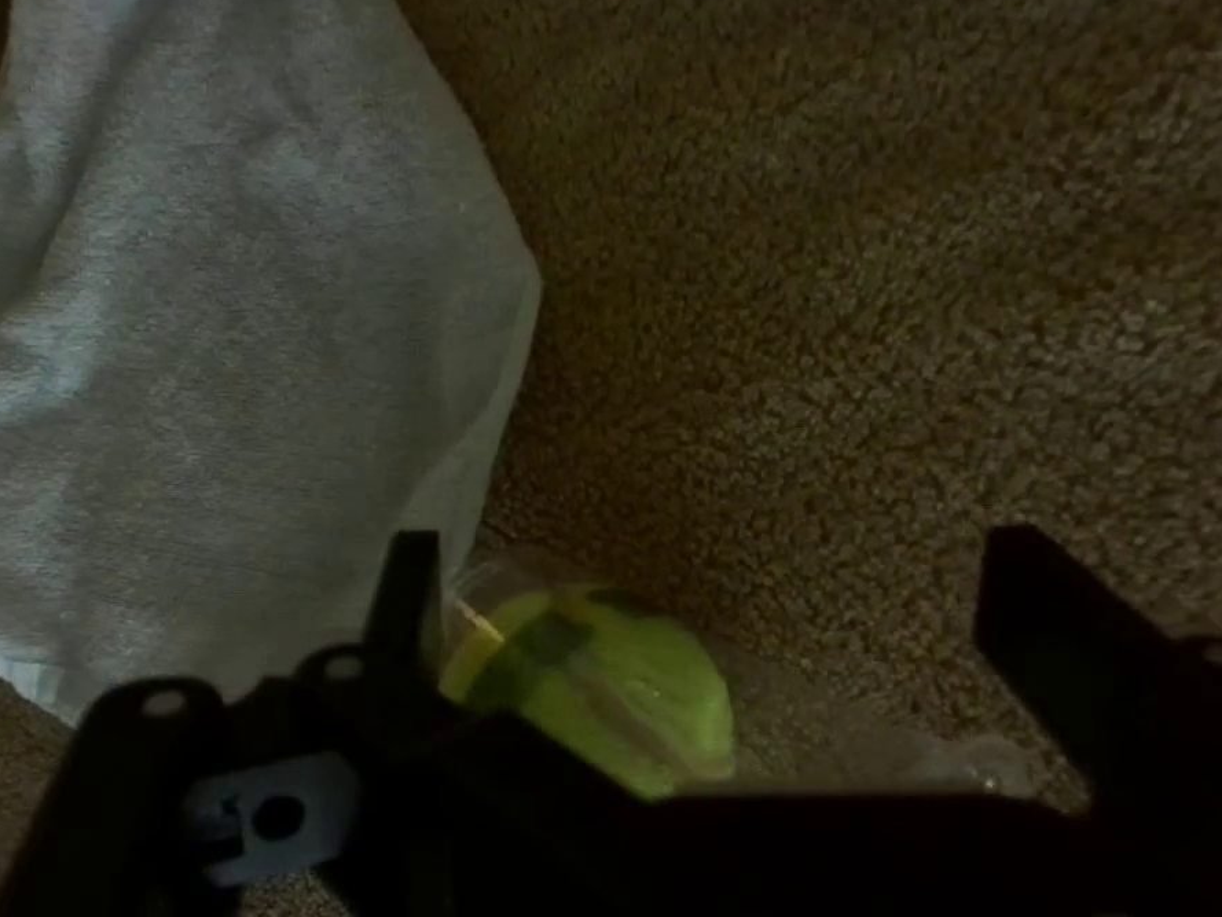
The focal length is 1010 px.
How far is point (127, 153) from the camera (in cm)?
35.4
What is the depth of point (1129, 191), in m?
0.204
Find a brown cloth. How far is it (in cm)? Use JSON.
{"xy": [950, 183], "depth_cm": 22.3}
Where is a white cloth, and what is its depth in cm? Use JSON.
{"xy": [198, 310], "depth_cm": 34.5}
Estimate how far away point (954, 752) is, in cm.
20.9
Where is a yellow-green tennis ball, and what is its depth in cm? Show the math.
Location: (578, 660)
Edge pixels: (483, 617), (733, 747)
Span in pixels = sqrt((733 - 483)^2 + (747 - 617)^2) = 282 px
True span: about 5.8 cm
Depth = focal length * true span / span in pixels = 1010 * 5.8 / 282 = 20.8 cm
